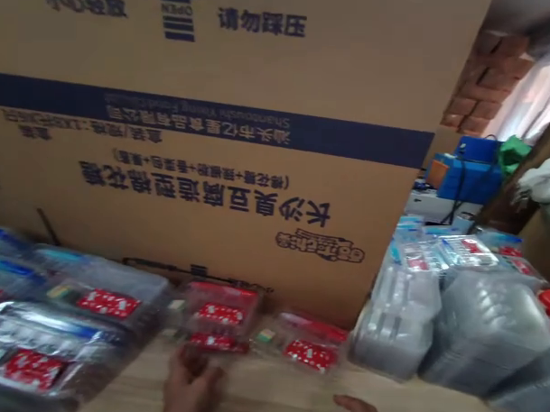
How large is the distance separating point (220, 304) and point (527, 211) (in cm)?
143.8

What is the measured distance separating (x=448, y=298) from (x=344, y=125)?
42.6 centimetres

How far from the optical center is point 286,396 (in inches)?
16.03

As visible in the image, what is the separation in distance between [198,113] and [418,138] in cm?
27.8

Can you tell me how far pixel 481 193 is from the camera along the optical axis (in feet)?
4.825

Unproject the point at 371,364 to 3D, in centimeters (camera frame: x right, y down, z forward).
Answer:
(16.5, 36.0, 44.0)

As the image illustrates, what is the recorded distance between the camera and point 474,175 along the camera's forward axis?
56.55 inches

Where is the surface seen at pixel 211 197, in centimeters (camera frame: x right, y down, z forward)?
(-9.3, -1.5, 47.1)

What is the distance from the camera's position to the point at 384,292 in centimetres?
47.3

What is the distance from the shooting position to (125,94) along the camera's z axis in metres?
0.426

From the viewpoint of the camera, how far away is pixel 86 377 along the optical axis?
39.7 cm

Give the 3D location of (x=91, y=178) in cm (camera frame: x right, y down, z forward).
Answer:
(-29.4, -5.6, 53.3)

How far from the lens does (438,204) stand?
1.536 metres

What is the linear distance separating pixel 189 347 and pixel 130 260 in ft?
0.886

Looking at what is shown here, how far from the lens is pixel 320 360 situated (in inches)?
16.32

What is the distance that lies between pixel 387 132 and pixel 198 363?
0.538 metres

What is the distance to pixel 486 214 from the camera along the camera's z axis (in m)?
1.438

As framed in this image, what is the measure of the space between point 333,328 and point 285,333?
0.286 feet
